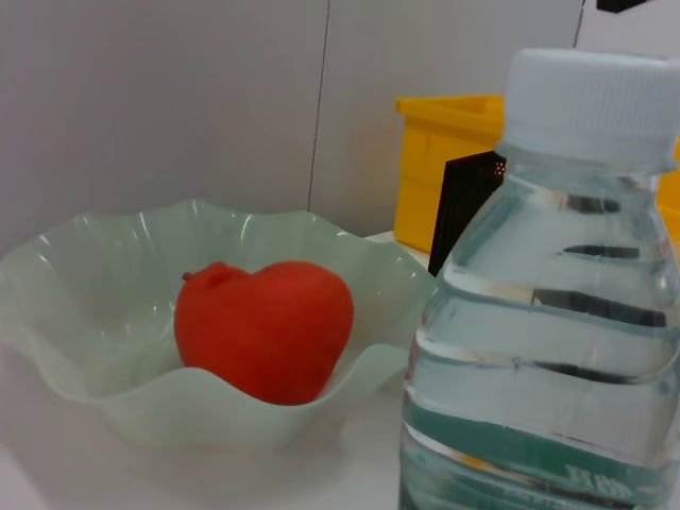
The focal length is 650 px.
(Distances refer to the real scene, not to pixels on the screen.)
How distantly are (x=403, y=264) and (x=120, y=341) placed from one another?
0.16 meters

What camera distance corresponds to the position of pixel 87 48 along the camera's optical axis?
1.266 ft

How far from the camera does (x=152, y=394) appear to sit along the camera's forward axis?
22.2 cm

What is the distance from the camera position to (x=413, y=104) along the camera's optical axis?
0.50m

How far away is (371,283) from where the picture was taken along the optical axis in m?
0.37

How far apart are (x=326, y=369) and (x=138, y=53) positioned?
0.793ft

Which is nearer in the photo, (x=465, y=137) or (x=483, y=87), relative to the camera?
(x=465, y=137)

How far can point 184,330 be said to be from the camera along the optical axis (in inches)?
11.28

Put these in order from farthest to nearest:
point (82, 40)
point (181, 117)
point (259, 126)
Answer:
point (259, 126)
point (181, 117)
point (82, 40)

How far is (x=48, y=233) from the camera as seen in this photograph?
1.089 ft

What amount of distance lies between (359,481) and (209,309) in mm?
96

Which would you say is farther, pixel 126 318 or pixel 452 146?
pixel 452 146

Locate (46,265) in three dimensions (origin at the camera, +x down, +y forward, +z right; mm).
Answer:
(4, 320, -140)

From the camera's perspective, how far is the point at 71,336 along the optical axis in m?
0.32

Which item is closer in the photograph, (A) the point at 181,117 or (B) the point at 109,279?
(B) the point at 109,279

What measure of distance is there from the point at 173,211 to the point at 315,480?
0.19 m

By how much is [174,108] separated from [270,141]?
8.9 centimetres

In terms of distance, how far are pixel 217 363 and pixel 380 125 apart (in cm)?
36.9

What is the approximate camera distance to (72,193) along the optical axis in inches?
16.04

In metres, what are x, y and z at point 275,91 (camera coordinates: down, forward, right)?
(-0.126, 0.493, -0.043)

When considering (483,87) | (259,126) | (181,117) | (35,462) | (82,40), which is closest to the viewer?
(35,462)

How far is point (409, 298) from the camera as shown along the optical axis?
34.6 centimetres

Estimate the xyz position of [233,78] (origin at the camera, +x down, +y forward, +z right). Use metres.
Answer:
(-0.128, 0.463, -0.071)
